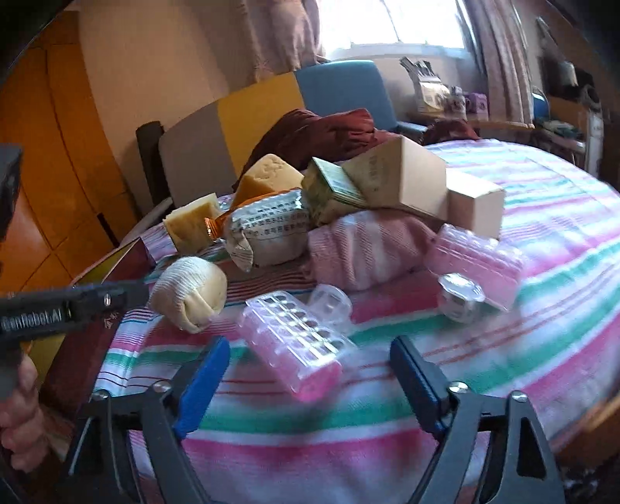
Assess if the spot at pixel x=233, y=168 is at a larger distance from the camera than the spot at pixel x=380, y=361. yes
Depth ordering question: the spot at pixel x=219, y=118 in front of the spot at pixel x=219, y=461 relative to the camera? no
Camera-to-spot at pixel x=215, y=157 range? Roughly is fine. It's roughly 89 centimeters from the lens.
